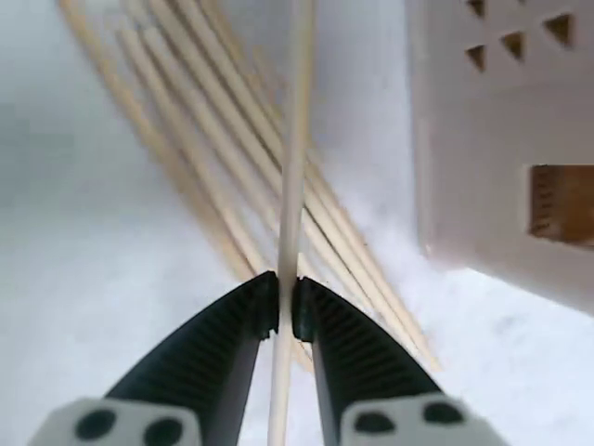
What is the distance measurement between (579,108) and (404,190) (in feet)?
0.258

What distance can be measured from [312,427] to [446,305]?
0.082 meters

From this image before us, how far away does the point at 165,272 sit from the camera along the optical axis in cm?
15.8

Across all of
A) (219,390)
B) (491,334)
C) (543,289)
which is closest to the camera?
(219,390)

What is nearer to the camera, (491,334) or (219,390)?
(219,390)

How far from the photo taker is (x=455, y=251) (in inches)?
6.80

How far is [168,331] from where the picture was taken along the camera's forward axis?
0.161 metres

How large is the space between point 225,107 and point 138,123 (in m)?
0.031

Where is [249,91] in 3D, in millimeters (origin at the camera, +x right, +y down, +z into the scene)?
(-22, -50, 158)

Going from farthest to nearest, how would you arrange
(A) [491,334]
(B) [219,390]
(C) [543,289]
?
(A) [491,334] > (C) [543,289] > (B) [219,390]

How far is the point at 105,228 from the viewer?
0.492ft

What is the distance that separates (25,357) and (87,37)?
11.3cm

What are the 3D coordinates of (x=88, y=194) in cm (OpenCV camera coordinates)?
(-7.6, -1.0, 14.7)

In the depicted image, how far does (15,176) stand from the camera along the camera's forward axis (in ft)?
0.458

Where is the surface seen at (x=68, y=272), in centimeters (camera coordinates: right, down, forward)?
(-8.4, 1.7, 14.8)

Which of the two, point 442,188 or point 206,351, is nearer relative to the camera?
point 206,351

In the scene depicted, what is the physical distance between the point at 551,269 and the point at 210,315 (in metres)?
0.102

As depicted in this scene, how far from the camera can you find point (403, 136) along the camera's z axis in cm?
17.9

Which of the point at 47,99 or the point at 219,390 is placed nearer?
the point at 219,390

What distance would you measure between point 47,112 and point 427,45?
0.144 meters

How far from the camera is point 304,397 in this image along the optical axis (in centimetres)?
17.8

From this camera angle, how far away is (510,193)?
0.458 ft

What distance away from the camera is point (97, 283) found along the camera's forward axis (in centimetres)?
15.2
